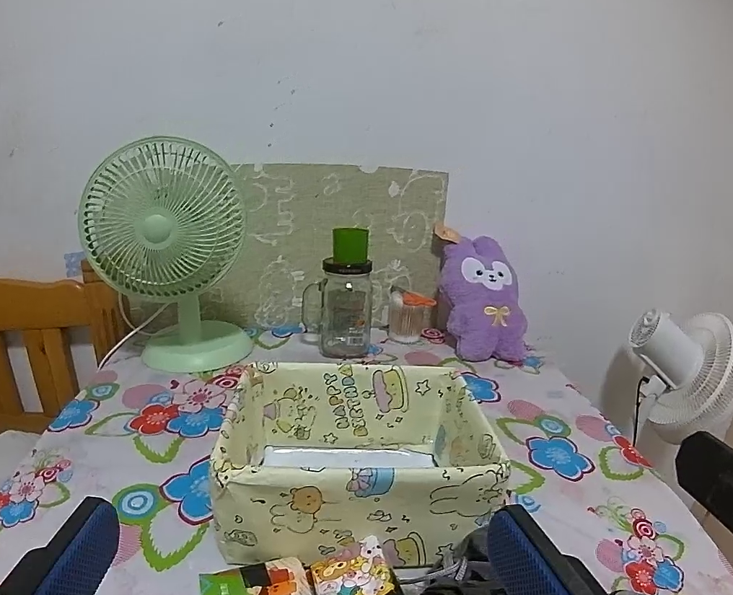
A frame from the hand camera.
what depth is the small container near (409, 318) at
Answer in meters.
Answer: That's 0.717 m.
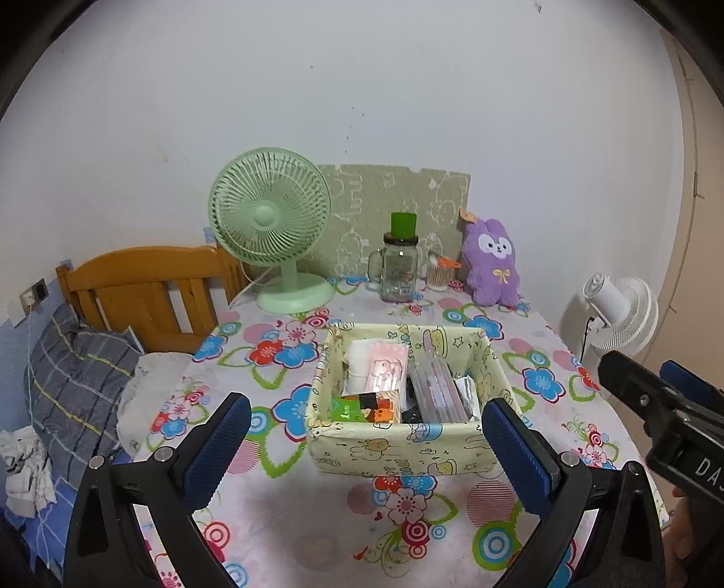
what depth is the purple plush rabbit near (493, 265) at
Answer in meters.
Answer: That's 0.571 m.
